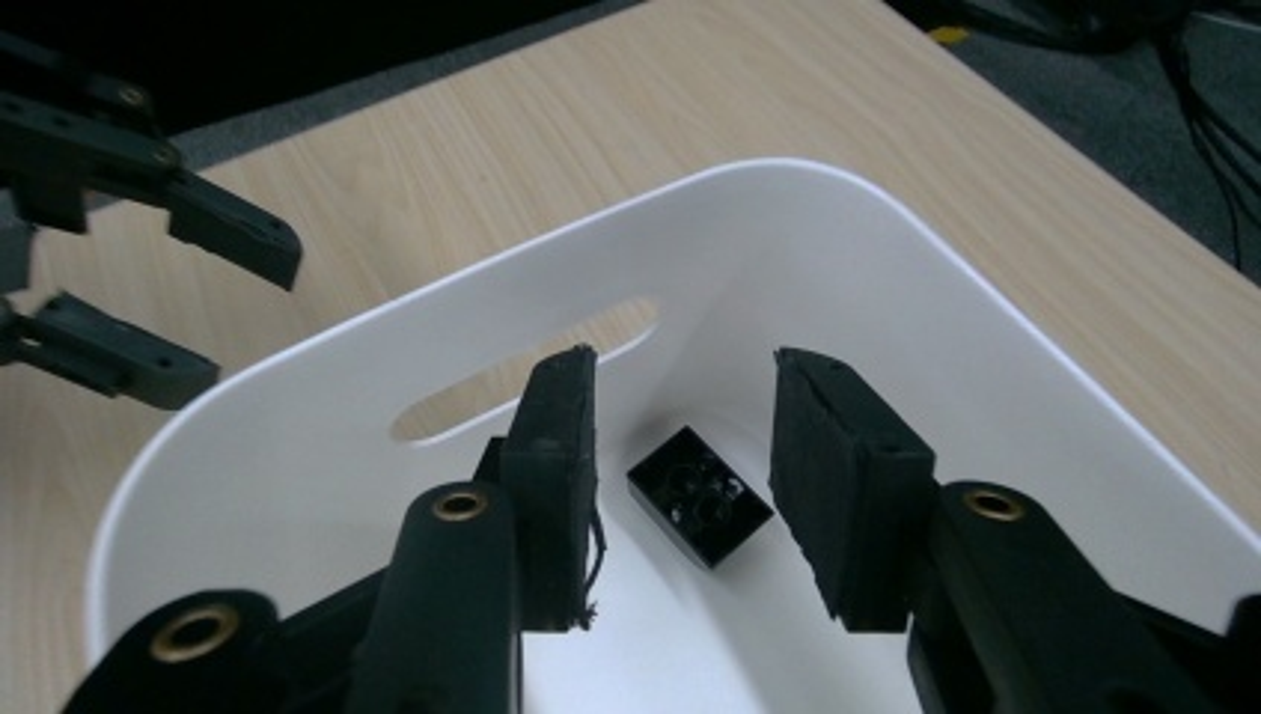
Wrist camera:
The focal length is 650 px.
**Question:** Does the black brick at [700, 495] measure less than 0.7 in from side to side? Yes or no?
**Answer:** no

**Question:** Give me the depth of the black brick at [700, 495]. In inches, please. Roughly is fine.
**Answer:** about 9 in

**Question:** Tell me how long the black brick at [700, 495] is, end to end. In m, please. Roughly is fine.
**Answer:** about 0.05 m

